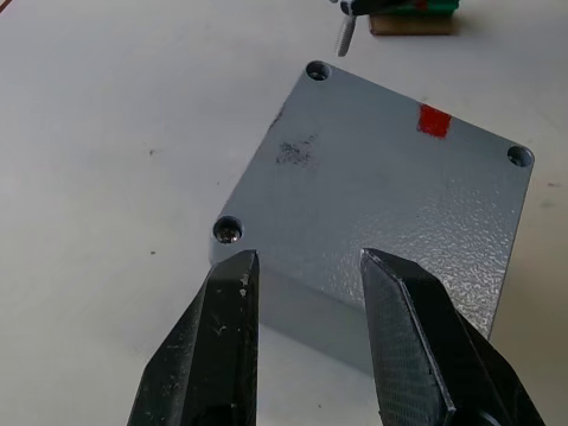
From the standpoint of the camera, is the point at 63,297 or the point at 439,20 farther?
the point at 439,20

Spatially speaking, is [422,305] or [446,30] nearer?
[422,305]

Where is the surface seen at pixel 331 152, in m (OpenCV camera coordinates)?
(0.014, -0.018, 0.138)

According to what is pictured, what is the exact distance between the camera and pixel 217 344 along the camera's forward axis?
6.4cm

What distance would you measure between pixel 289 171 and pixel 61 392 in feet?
0.330

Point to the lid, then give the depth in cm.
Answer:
(395, 170), 13.8 cm

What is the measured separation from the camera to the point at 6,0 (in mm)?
216

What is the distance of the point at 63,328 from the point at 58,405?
2.5 centimetres

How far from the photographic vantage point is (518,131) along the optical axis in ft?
0.713

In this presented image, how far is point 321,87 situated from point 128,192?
0.084 metres

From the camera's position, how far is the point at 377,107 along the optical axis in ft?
0.482

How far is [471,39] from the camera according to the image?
0.241 m

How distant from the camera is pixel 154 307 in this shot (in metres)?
0.159

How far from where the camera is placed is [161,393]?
2.37 inches

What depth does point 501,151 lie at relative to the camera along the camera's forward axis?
0.146m

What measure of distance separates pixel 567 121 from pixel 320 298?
17.3cm

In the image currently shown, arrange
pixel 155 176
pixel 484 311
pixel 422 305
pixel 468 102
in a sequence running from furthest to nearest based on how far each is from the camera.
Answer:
pixel 468 102 > pixel 155 176 > pixel 484 311 > pixel 422 305

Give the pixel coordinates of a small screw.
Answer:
(344,33)

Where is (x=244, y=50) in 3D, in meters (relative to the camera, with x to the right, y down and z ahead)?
(-0.018, -0.076, 0.219)
